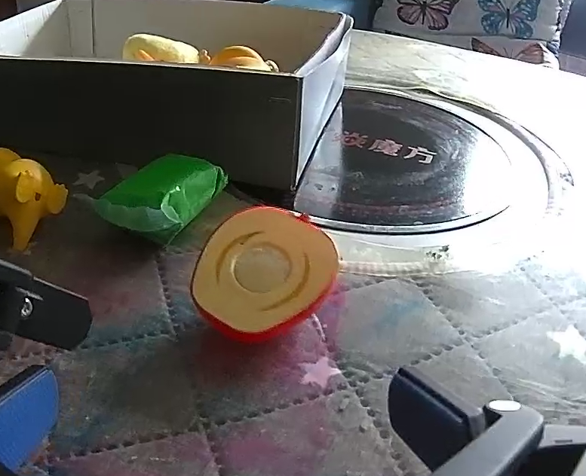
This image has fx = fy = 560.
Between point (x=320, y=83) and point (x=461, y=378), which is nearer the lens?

Should be point (x=461, y=378).

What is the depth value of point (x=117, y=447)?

Roughly 0.175 metres from the viewpoint.

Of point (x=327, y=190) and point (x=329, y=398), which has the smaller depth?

Point (x=329, y=398) is closest.

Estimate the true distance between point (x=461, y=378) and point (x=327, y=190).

Somewhere around 0.158 metres.

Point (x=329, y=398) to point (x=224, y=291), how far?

It's about 0.057 metres.

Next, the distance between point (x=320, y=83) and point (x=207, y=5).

approx 0.181 metres

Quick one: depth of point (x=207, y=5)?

Somewhere near 0.460 metres.

